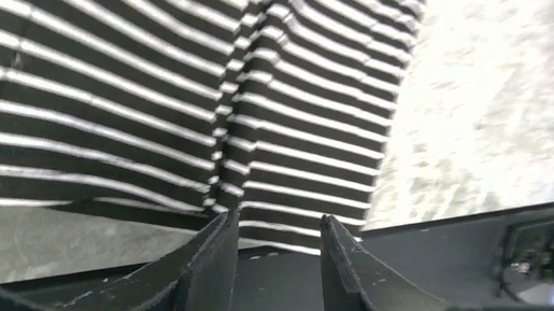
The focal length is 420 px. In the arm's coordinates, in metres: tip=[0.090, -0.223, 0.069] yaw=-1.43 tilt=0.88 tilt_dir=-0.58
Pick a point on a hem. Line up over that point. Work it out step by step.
Hem: at (84, 205)
Where the gripper would land: (211, 189)
Gap right in the picture ≈ -0.050 m
Gap up in the picture ≈ 0.001 m
Picture right, in the arm's axes = (cos(yaw), sin(yaw)) = (cos(-1.43), sin(-1.43)) = (0.140, -0.990)
Picture up, in the arm's axes = (-sin(yaw), cos(yaw)) = (0.990, 0.140)
Move = gap right · picture right + gap up · picture up = -0.050 · (0.140, -0.990) + 0.001 · (0.990, 0.140) = (-0.006, 0.050) m
Target = tip + move = (0.090, -0.223) + (-0.006, 0.050) = (0.084, -0.173) m
Distance to move = √((-0.006)² + 0.050²) = 0.050 m
Lined up already (within 0.02 m)? 0.050 ≥ 0.02, so no
